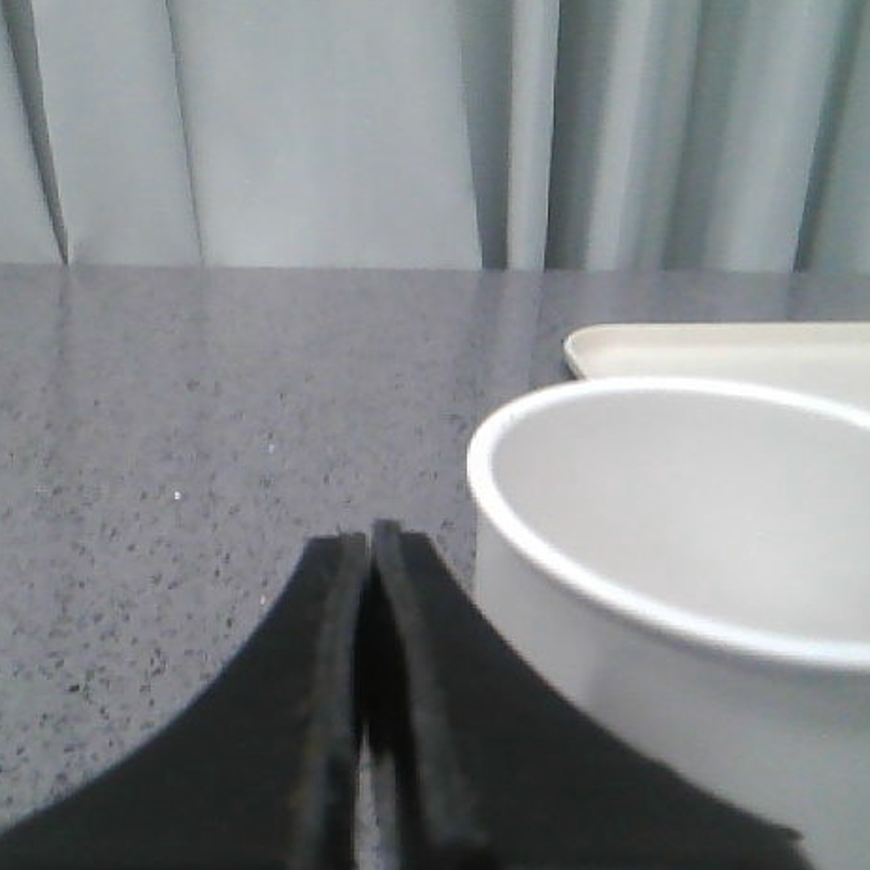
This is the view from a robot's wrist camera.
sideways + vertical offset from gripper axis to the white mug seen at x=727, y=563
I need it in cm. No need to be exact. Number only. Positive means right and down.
8, 4
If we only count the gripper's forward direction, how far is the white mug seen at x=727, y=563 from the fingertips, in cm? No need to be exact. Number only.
8
